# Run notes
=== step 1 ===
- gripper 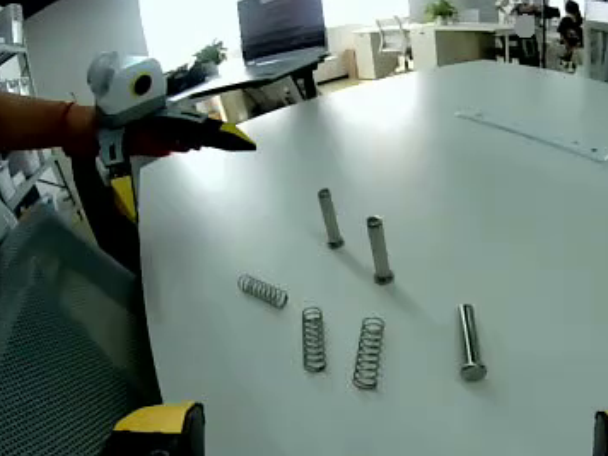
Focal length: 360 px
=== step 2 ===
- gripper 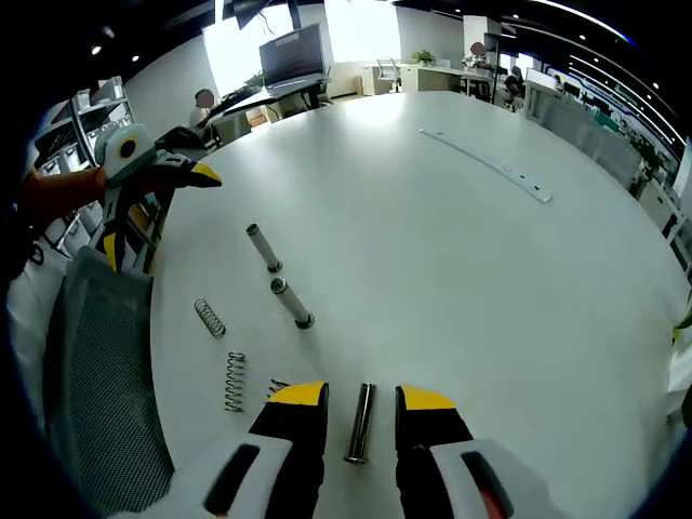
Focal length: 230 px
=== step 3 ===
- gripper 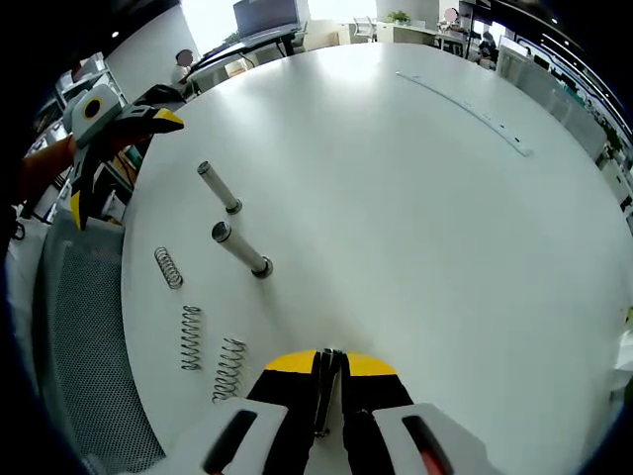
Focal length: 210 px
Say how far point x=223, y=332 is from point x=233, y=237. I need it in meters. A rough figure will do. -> 0.08 m
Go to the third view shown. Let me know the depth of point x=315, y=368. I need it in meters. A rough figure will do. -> 0.09 m
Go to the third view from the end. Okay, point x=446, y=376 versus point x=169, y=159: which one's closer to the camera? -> Point x=446, y=376
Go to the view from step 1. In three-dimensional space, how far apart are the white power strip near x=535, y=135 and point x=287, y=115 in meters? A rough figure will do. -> 0.55 m
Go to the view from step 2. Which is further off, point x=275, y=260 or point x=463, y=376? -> Point x=275, y=260
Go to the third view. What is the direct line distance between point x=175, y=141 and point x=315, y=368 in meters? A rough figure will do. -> 0.46 m
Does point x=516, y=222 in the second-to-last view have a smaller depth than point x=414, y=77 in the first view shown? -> Yes
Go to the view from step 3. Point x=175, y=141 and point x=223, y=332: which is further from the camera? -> Point x=175, y=141
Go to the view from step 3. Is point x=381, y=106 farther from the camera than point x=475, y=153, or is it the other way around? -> Point x=381, y=106
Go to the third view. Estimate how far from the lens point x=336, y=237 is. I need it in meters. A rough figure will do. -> 0.16 m
